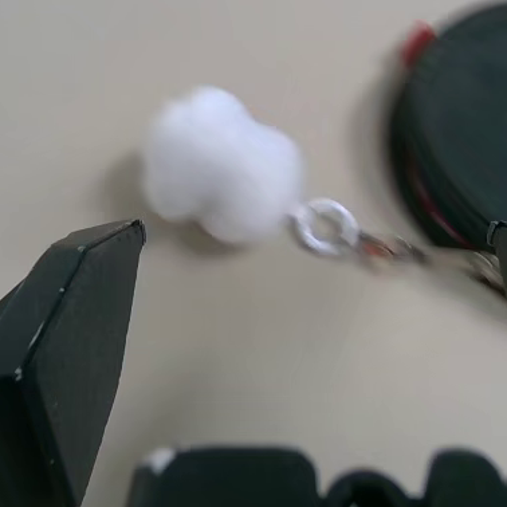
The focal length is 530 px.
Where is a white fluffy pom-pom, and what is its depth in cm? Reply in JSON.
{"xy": [224, 171], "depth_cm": 18.1}
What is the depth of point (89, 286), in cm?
7.4
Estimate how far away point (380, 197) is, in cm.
22.1
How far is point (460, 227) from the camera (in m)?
0.201
